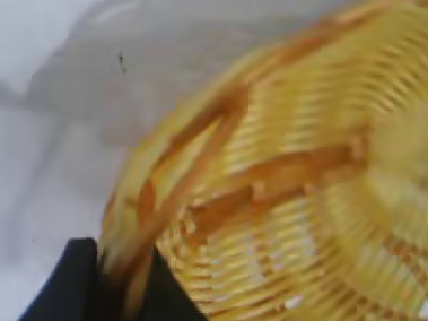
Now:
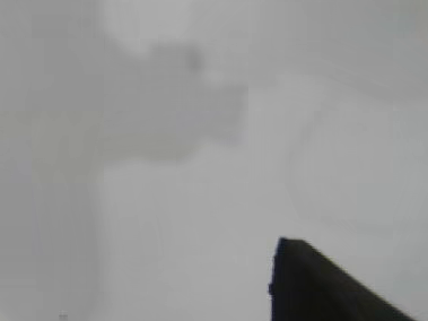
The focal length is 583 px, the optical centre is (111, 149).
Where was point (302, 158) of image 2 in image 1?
out of view
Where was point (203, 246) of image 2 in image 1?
out of view
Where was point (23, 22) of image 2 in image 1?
out of view
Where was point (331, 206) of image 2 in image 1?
out of view
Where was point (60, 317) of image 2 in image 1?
out of view
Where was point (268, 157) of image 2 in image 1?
out of view
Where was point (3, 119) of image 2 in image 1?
out of view
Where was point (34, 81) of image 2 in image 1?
out of view
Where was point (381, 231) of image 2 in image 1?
out of view
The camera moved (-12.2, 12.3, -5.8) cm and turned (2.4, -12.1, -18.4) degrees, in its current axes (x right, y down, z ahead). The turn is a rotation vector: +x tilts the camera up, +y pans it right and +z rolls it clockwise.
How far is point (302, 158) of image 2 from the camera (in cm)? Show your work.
Match in image 1: out of view, so can't triangulate
Depth ~ 29.5 cm
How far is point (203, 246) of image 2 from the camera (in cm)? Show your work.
Match in image 1: out of view, so can't triangulate
Depth ~ 31.2 cm
